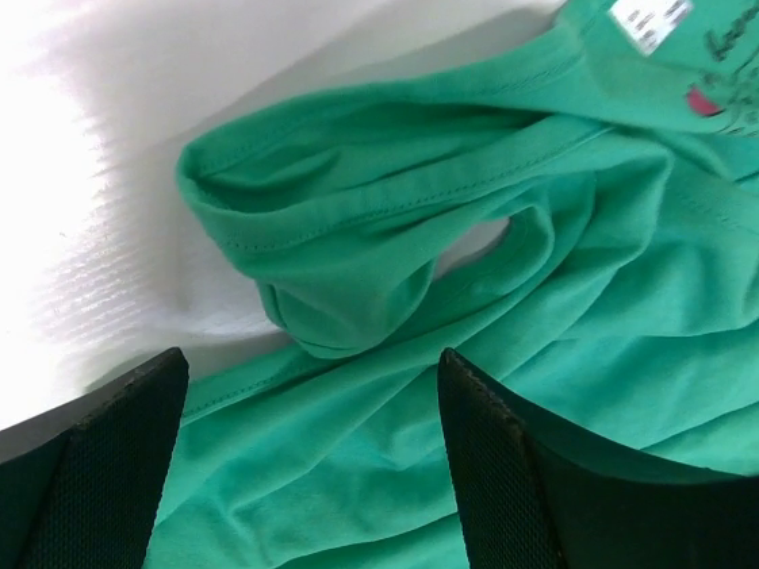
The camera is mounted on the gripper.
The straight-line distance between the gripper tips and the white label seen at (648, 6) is 131 mm.
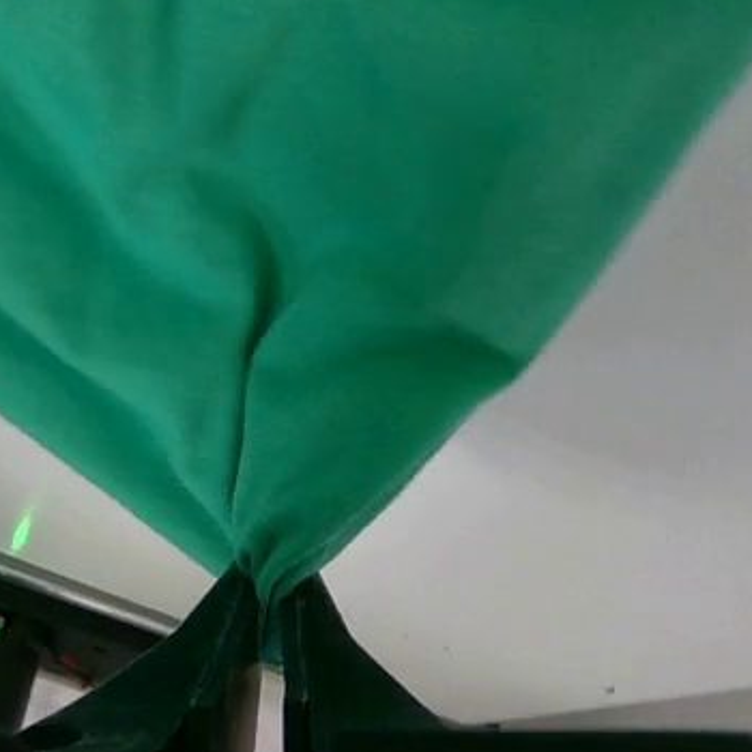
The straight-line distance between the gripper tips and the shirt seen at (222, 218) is 64 mm.
